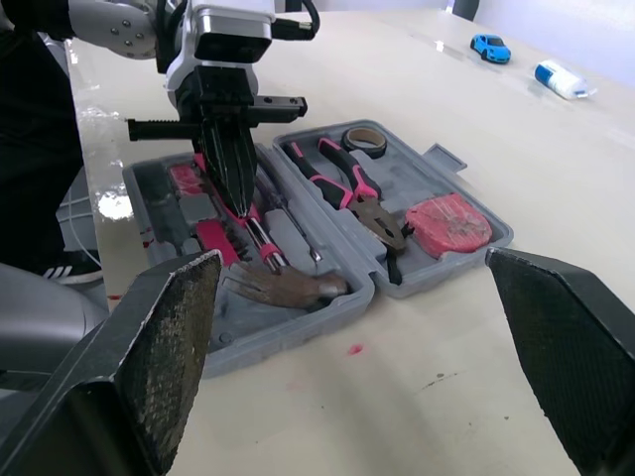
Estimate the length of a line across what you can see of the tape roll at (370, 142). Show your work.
True span ≈ 4.1 cm
Opposite edges: (344, 135), (386, 147)
Span in the image = √((386 - 344)² + (147 - 135)²) = 44 px
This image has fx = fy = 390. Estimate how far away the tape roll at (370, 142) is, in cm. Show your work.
Distance from the camera = focal length · true span / span in the image = 390 · 4.1 / 44 = 36.3 cm
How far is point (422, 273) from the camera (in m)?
0.251
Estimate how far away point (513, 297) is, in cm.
9.1
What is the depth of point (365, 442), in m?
0.188
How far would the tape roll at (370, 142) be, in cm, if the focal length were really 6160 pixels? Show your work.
Distance from the camera = focal length · true span / span in the image = 6160 · 4.1 / 44 = 574.0 cm
